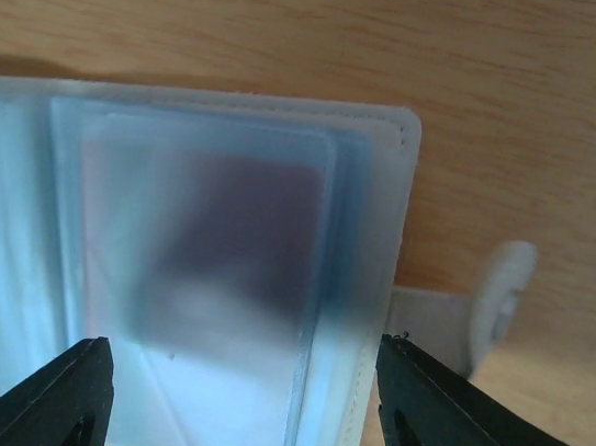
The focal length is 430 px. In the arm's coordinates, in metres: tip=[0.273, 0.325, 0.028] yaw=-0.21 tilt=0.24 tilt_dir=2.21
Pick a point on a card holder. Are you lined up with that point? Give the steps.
Card holder: at (214, 231)
Going straight down, the gripper lands at: (252, 336)
Offset right in the picture: about -0.009 m
Offset up in the picture: about 0.027 m
Picture right, in the arm's axes = (cos(yaw), sin(yaw)) = (cos(-0.21), sin(-0.21)) = (0.978, -0.208)
Picture up, in the arm's axes = (-sin(yaw), cos(yaw)) = (0.208, 0.978)
Move = offset right * picture right + offset up * picture up = -0.009 * (0.978, -0.208) + 0.027 * (0.208, 0.978) = (-0.003, 0.028) m
New position = tip + move = (0.273, 0.325) + (-0.003, 0.028) = (0.270, 0.353) m
Length of the move = sqrt((-0.003)^2 + 0.028^2) = 0.028 m
Lined up (within 0.02 m)? 0.028 >= 0.02, so no
